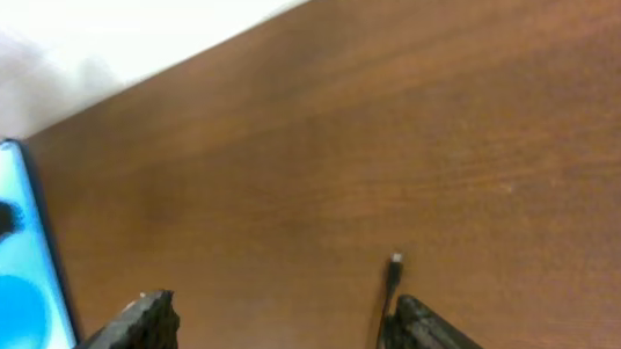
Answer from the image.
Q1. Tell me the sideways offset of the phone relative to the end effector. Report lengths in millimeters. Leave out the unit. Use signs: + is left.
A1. +164

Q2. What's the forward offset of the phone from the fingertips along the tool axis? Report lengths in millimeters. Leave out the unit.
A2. 92

